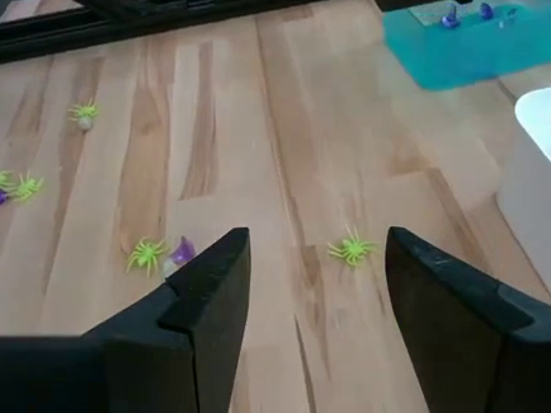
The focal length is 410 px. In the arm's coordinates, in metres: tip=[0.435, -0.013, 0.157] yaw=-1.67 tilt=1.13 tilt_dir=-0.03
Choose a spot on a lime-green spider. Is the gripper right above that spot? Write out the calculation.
Lime-green spider: pixel (351, 248)
Spot straight below the gripper: below the picture
Gap right in the picture ≈ 0.011 m
Gap up in the picture ≈ 0.104 m
Picture right, in the arm's axes = (cos(yaw), sin(yaw)) = (cos(-1.67), sin(-1.67)) = (-0.099, -0.995)
Picture up, in the arm's axes = (-sin(yaw), cos(yaw)) = (0.995, -0.099)
Move = gap right * picture right + gap up * picture up = 0.011 * (-0.099, -0.995) + 0.104 * (0.995, -0.099) = (0.102, -0.021) m
New position = tip + move = (0.435, -0.013) + (0.102, -0.021) = (0.537, -0.034) m
Distance to move = sqrt(0.102^2 + (-0.021)^2) = 0.104 m
Lined up (within 0.02 m)? 0.104 >= 0.02, so no
